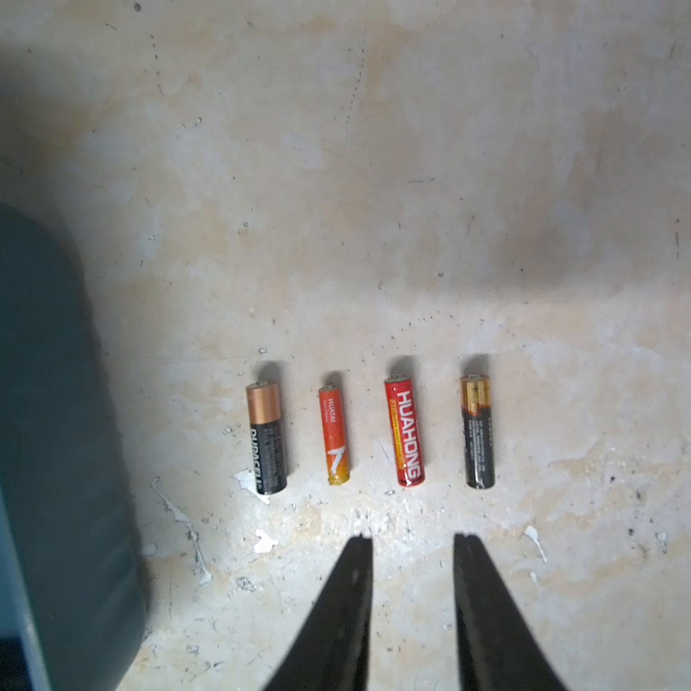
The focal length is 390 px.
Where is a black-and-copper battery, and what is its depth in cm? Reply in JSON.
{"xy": [474, 384], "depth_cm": 17.7}
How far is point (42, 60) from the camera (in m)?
0.173
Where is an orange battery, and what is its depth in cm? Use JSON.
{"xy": [329, 394], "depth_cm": 17.9}
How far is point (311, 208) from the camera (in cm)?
18.0
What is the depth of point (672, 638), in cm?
20.1
